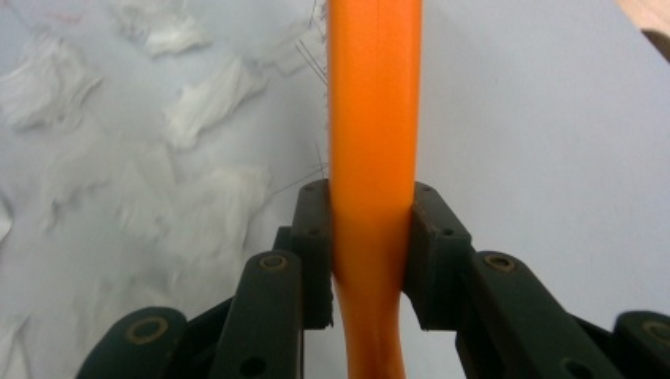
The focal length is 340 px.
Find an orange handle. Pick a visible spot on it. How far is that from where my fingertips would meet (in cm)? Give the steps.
Where the fingertips would meet: at (361, 209), depth ≈ 11.2 cm
Orange handle: at (373, 26), depth ≈ 7.8 cm
Forward = object depth − fingertip depth = 7.8 − 11.2 = -3.4 cm
Right of the fingertips ≈ 0.0 cm
Down from the fingertips ≈ -4.4 cm
Distance = √(forward² + right² + down²) = √((-3.4)² + 0.0² + (-4.4)²) = 5.6 cm
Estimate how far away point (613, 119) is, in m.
0.208
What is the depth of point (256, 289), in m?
0.063
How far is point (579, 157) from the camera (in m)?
0.204
